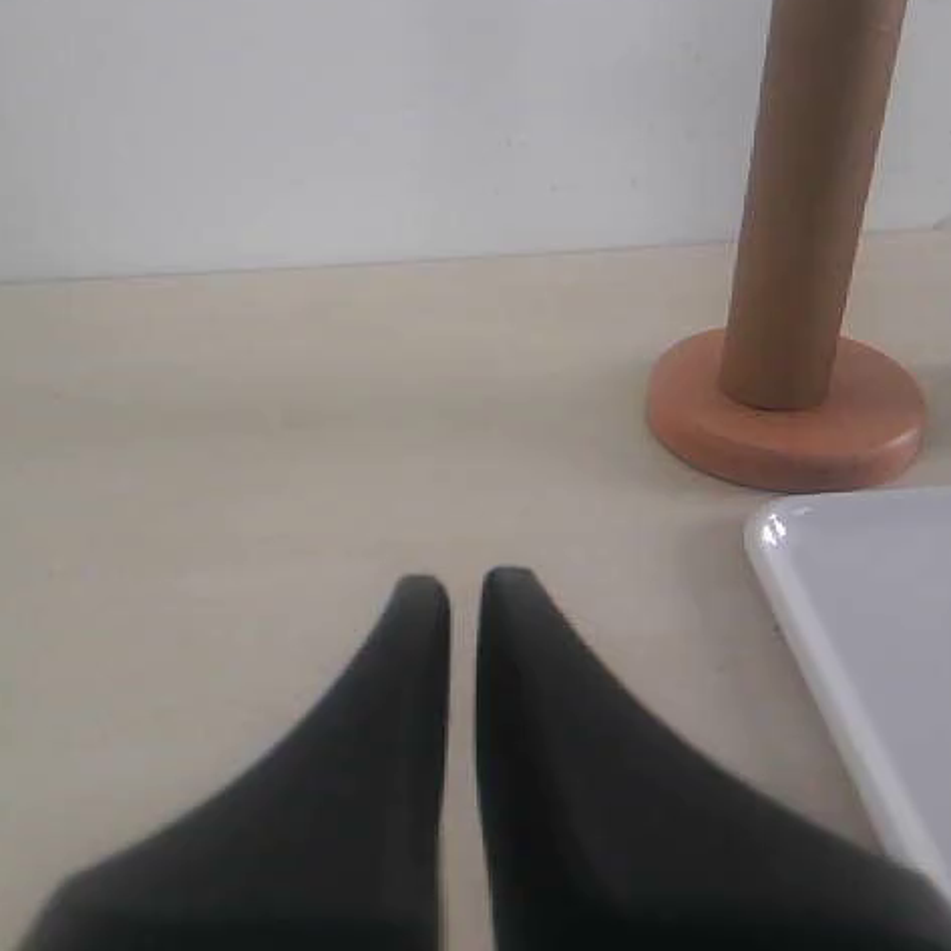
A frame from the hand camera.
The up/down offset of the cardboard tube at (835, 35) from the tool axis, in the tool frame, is 77 millimetres up.
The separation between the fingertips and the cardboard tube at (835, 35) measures 348 millimetres.
